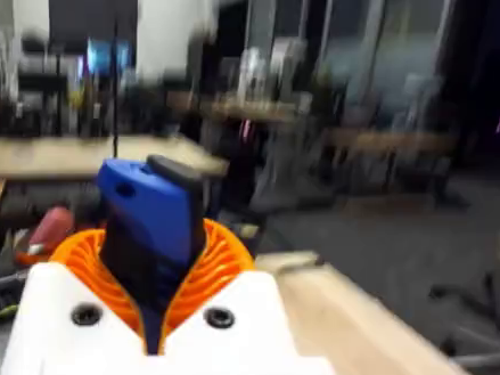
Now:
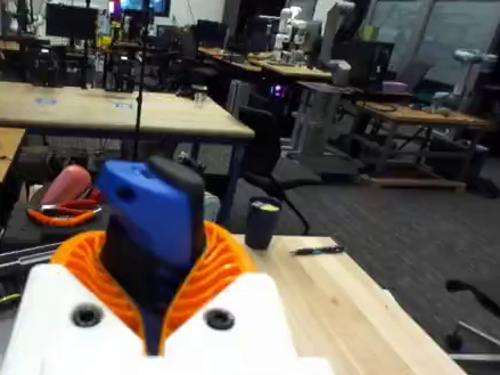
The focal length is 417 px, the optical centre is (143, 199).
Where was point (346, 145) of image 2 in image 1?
[318, 171]
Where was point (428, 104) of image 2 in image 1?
[388, 126]
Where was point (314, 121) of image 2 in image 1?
[285, 151]
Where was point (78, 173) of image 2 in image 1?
[62, 213]
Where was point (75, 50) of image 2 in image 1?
[49, 104]
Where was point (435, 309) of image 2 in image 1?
[425, 320]
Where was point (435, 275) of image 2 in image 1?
[418, 285]
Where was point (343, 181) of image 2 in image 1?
[320, 206]
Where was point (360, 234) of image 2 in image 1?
[343, 254]
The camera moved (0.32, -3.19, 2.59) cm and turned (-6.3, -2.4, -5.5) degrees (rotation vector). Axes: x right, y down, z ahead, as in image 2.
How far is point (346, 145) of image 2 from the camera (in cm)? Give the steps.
In image 1: (318, 171)
Lens distortion: small
Corrected for the turn = (318, 171) rotated by (6.3, 2.4, 5.5) degrees = (345, 142)
Shift in y = 142 - 145 = -3 px, too small to triangulate
Depth ~ 395.3 cm
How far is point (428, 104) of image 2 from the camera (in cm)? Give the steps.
In image 1: (388, 126)
Lens distortion: small
Corrected for the turn = (388, 126) rotated by (6.3, 2.4, 5.5) degrees = (427, 101)
Shift in y = 101 - 104 = -3 px, too small to triangulate
Depth ~ 386.3 cm
